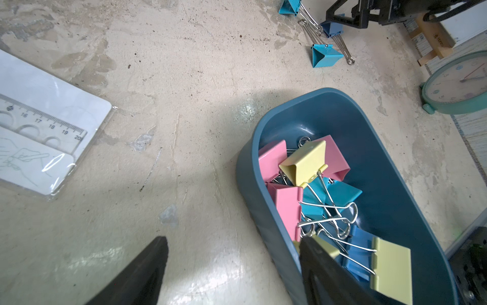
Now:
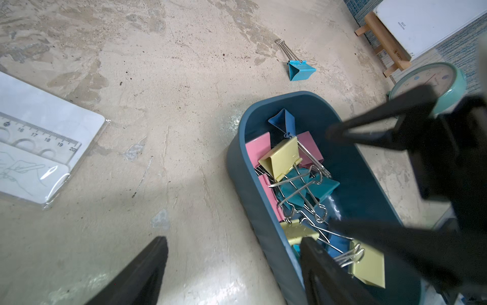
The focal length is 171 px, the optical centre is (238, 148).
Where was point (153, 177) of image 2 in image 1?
[162, 170]
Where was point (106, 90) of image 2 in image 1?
[113, 73]
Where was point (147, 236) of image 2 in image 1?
[154, 233]
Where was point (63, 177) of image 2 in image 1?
[68, 167]
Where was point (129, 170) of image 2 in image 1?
[137, 162]
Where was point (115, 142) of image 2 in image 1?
[122, 131]
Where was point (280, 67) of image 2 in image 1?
[303, 52]
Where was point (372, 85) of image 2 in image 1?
[404, 75]
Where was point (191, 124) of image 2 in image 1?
[203, 113]
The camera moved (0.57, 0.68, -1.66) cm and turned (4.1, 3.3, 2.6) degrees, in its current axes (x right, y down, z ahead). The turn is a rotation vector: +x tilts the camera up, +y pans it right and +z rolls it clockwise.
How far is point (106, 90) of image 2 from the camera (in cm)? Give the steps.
In image 1: (113, 73)
Lens distortion: small
With the camera's turn undone = (113, 73) rotated by (-4.1, -3.3, -2.6) degrees = (98, 90)
Parallax in x = 98 - 106 = -8 px, too small to triangulate
Estimated depth ≈ 17.8 cm
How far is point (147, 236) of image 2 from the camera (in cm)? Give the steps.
In image 1: (154, 233)
Lens distortion: small, but non-square pixels can throw off triangulation
Estimated depth ≈ 15.0 cm
